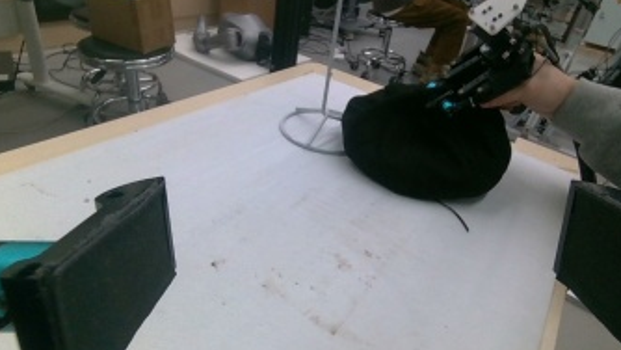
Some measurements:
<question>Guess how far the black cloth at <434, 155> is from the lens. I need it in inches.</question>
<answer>Close to 19.2 in.</answer>
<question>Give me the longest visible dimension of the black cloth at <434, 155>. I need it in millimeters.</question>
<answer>I'd guess 218 mm.</answer>
